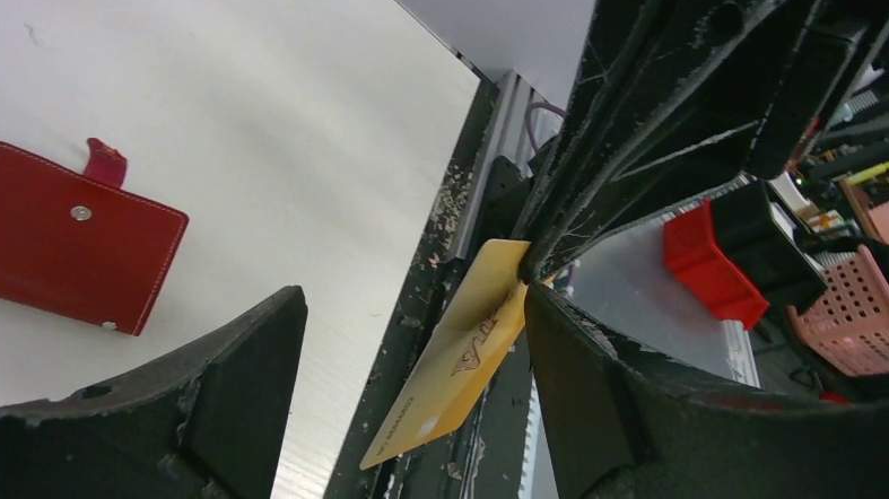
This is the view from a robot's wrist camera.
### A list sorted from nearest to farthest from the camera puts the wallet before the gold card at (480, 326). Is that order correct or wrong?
Wrong.

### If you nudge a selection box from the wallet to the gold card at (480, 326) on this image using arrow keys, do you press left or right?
Right.

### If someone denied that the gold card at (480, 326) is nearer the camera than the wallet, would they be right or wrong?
Wrong.

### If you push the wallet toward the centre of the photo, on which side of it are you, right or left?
Left.

